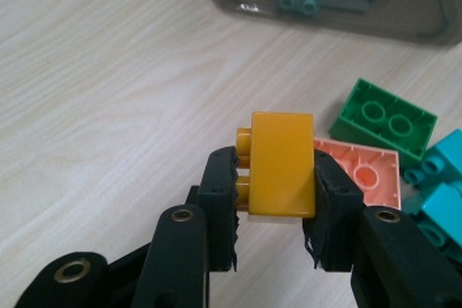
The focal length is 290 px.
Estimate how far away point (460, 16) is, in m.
0.179
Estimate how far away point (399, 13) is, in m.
0.217
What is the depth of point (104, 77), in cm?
18.6
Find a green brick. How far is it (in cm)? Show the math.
Pixel: (381, 121)
Endpoints: (344, 106), (426, 147)
Size in the image = √((426 - 344)² + (147 - 106)²) = 92 px
True size ≈ 4.8 cm
Depth = focal length × true size / size in the image = 290 × 4.8 / 92 = 15.1 cm
